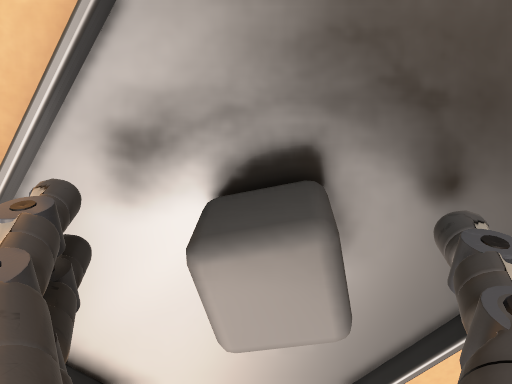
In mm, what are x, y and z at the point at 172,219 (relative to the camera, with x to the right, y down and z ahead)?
(-40, 13, 158)

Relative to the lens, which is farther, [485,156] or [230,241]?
[485,156]

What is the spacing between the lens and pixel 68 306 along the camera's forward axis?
9.8 centimetres

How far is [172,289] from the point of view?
0.581 ft

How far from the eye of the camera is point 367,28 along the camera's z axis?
119 mm

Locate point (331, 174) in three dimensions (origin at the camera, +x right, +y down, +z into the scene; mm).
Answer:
(32, -8, 143)

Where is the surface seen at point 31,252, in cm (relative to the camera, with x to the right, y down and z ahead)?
(-5.3, 1.4, 7.9)

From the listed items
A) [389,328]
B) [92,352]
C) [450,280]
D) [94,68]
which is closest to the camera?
[450,280]

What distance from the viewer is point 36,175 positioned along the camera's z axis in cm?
15.3

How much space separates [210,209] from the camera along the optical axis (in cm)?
13.5

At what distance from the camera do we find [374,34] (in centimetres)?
11.9

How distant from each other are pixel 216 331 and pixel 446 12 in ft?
0.464

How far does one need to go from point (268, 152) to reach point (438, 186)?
0.074 meters

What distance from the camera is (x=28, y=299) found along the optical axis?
0.063 m

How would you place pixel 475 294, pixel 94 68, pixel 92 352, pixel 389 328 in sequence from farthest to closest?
1. pixel 92 352
2. pixel 389 328
3. pixel 94 68
4. pixel 475 294

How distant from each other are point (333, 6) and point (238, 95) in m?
0.046

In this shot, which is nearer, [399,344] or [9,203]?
[9,203]

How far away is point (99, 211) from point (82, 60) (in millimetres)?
68

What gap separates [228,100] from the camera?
13.3cm

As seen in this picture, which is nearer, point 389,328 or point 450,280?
point 450,280

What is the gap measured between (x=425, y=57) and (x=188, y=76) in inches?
3.48

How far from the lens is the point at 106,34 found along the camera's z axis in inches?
4.92

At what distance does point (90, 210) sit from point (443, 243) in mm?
151
